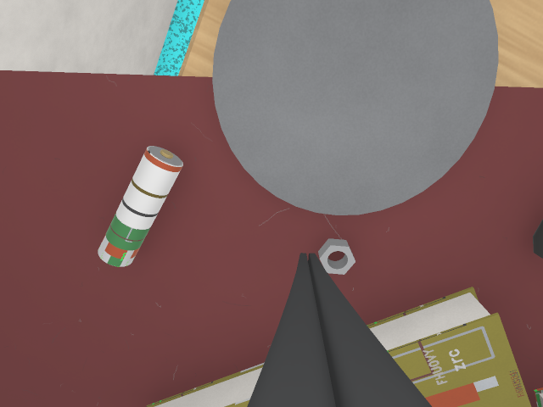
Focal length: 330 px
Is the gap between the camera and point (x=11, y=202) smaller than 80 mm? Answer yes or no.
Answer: No.
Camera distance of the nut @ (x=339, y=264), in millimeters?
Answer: I'd estimate 138 mm.
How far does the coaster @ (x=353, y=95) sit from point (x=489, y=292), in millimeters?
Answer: Looks like 105 mm.
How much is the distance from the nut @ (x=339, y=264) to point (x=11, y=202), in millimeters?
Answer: Looks like 143 mm.
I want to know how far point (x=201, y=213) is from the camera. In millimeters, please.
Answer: The camera is 137 mm from point (x=201, y=213).
